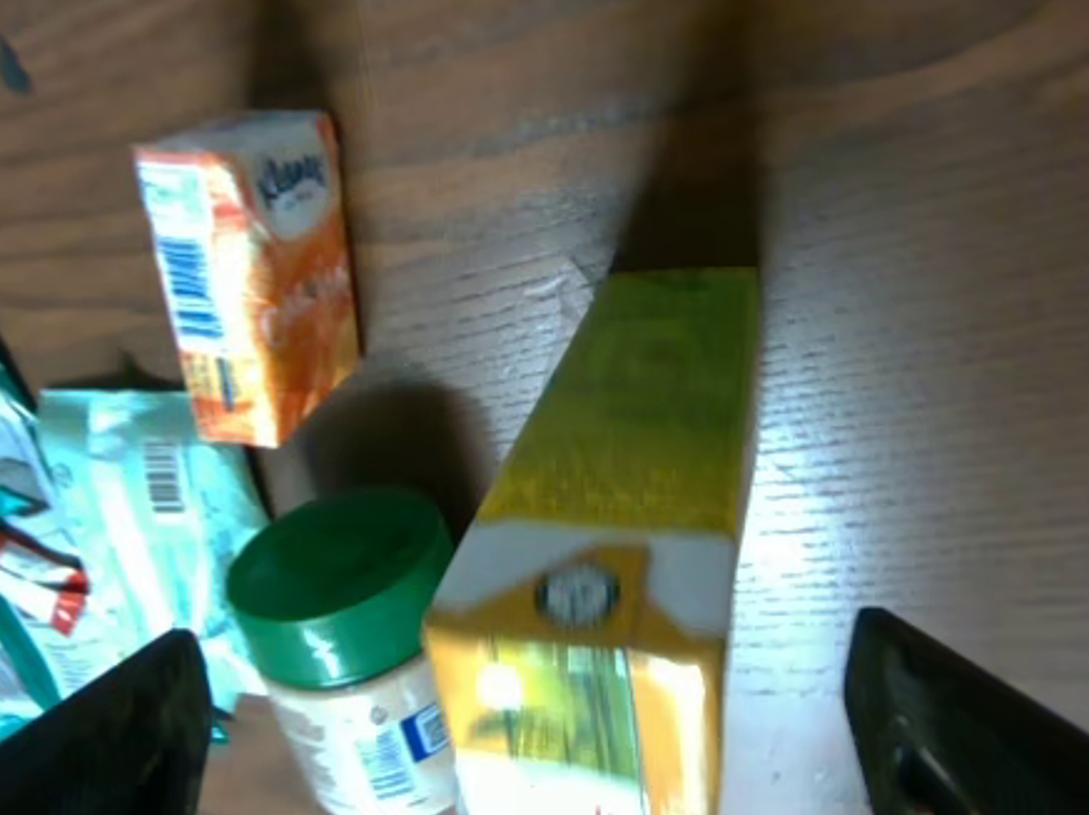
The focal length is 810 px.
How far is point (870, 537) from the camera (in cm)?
22.5
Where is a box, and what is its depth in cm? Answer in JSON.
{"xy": [579, 619], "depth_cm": 10.0}
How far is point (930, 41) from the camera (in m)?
0.17
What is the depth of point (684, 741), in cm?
9.6
